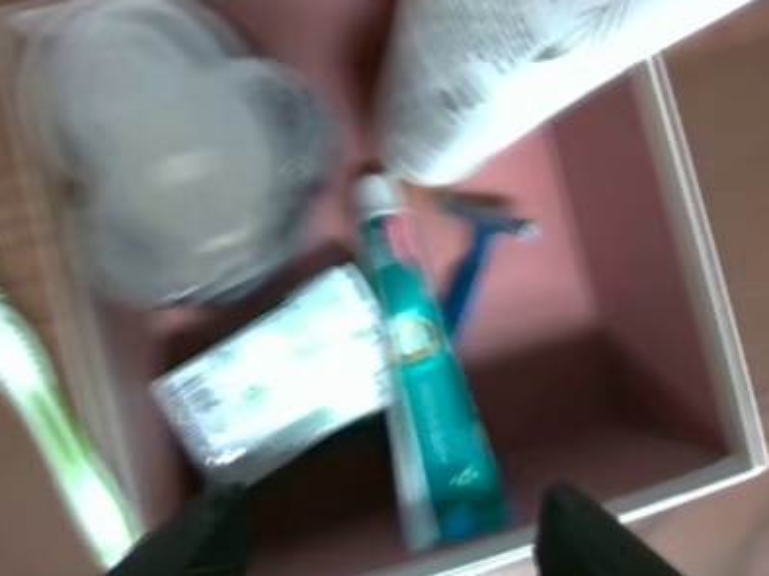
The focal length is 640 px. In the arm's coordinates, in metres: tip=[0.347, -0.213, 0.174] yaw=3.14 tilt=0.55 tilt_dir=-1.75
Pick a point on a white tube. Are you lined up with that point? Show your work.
White tube: at (566, 36)
Spot straight below the gripper: (329, 410)
Error right in the image ≈ 0.039 m
Error up in the image ≈ 0.085 m
Image right, in the arm's axes = (cos(yaw), sin(yaw)) = (cos(3.14), sin(3.14)) = (-1.000, 0.002)
Image up, in the arm's axes = (-sin(yaw), cos(yaw)) = (-0.002, -1.000)
Move = error right * image right + error up * image up = 0.039 * (-1.000, 0.002) + 0.085 * (-0.002, -1.000) = (-0.039, -0.085) m
Goal = tip + move = (0.347, -0.213) + (-0.039, -0.085) = (0.308, -0.298) m
Distance to move = sqrt((-0.039)^2 + (-0.085)^2) = 0.094 m
Lined up (within 0.02 m)? 0.094 >= 0.02, so no
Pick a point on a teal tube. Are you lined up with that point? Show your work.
Teal tube: at (428, 387)
Spot straight below the gripper: (329, 410)
Error right in the image ≈ 0.034 m
Error up in the image ≈ 0.011 m
Image right, in the arm's axes = (cos(yaw), sin(yaw)) = (cos(3.14), sin(3.14)) = (-1.000, 0.002)
Image up, in the arm's axes = (-sin(yaw), cos(yaw)) = (-0.002, -1.000)
Move = error right * image right + error up * image up = 0.034 * (-1.000, 0.002) + 0.011 * (-0.002, -1.000) = (-0.034, -0.011) m
Goal = tip + move = (0.347, -0.213) + (-0.034, -0.011) = (0.313, -0.224) m
Distance to move = sqrt((-0.034)^2 + (-0.011)^2) = 0.036 m
Lined up (within 0.02 m)? 0.036 >= 0.02, so no
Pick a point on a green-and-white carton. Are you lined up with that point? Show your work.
Green-and-white carton: at (278, 391)
Spot straight below the gripper: (329, 410)
Error right in the image ≈ -0.020 m
Error up in the image ≈ 0.007 m
Image right, in the arm's axes = (cos(yaw), sin(yaw)) = (cos(3.14), sin(3.14)) = (-1.000, 0.002)
Image up, in the arm's axes = (-sin(yaw), cos(yaw)) = (-0.002, -1.000)
Move = error right * image right + error up * image up = -0.020 * (-1.000, 0.002) + 0.007 * (-0.002, -1.000) = (0.020, -0.007) m
Goal = tip + move = (0.347, -0.213) + (0.020, -0.007) = (0.367, -0.220) m
Distance to move = sqrt(0.020^2 + (-0.007)^2) = 0.021 m
Lined up (within 0.02 m)? 0.021 >= 0.02, so no
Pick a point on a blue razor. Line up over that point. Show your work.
Blue razor: at (473, 258)
Spot straight below the gripper: (329, 410)
Error right in the image ≈ 0.063 m
Error up in the image ≈ 0.064 m
Image right, in the arm's axes = (cos(yaw), sin(yaw)) = (cos(3.14), sin(3.14)) = (-1.000, 0.002)
Image up, in the arm's axes = (-sin(yaw), cos(yaw)) = (-0.002, -1.000)
Move = error right * image right + error up * image up = 0.063 * (-1.000, 0.002) + 0.064 * (-0.002, -1.000) = (-0.063, -0.064) m
Goal = tip + move = (0.347, -0.213) + (-0.063, -0.064) = (0.284, -0.277) m
Distance to move = sqrt((-0.063)^2 + (-0.064)^2) = 0.090 m
Lined up to begin with (within 0.02 m)? 0.090 >= 0.02, so no
